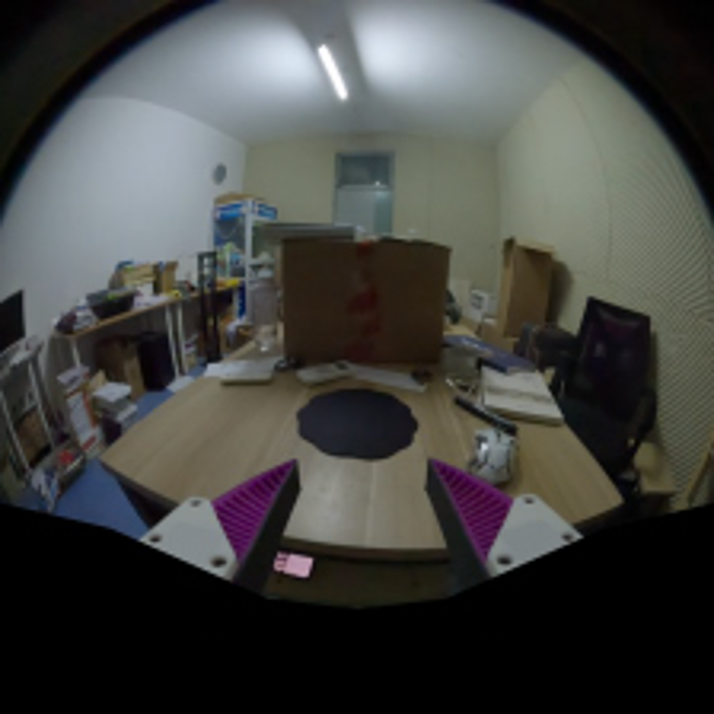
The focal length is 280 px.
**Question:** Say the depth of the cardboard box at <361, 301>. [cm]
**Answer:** 66.6 cm

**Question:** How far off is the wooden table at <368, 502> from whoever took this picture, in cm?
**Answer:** 28.7 cm

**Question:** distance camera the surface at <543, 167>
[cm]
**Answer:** 171.0 cm

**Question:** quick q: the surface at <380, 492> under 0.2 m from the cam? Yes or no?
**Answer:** no

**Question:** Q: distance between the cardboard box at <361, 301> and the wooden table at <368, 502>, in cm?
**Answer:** 48.2 cm

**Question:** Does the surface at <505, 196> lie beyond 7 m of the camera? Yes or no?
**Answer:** no

